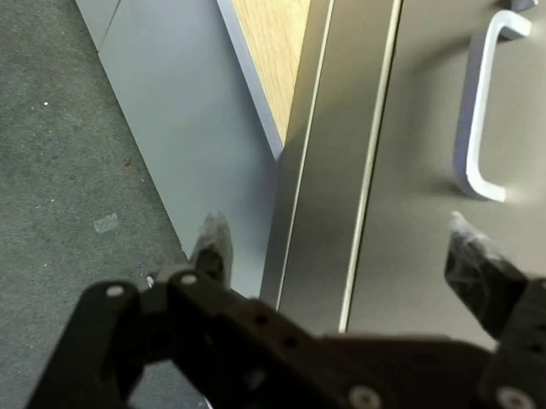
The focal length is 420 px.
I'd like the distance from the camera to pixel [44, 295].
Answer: 105.4 centimetres
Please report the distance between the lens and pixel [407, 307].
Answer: 25.5 centimetres
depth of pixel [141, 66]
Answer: 73.4 centimetres
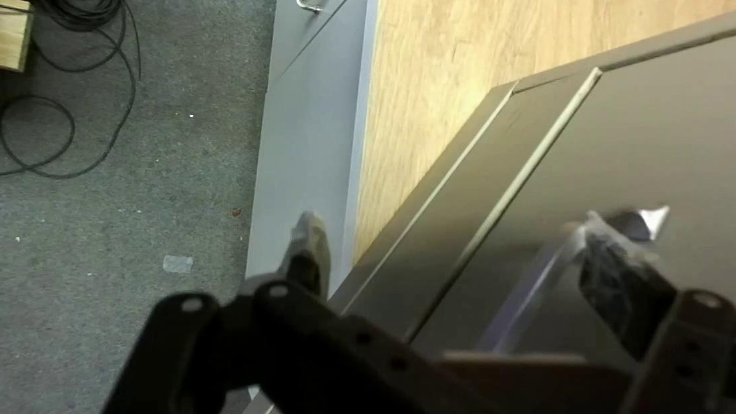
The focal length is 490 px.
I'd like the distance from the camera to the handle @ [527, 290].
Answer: 17.3 centimetres
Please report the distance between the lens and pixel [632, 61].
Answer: 29.5 centimetres
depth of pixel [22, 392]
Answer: 102.8 centimetres
